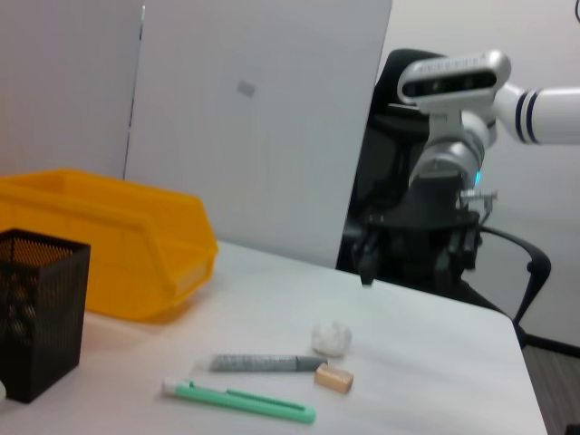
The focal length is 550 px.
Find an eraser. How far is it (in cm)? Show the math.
Location: (333, 378)
Edge pixels: (315, 372), (351, 385)
Size in pixels = sqrt((351 - 315)^2 + (385 - 372)^2) = 38 px
Physical size ≈ 3.4 cm
Distance = focal length * physical size / size in pixels = 550 * 3.4 / 38 = 49.2 cm
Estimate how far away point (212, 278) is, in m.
0.743
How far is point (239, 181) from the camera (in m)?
0.927
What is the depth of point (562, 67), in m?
2.229
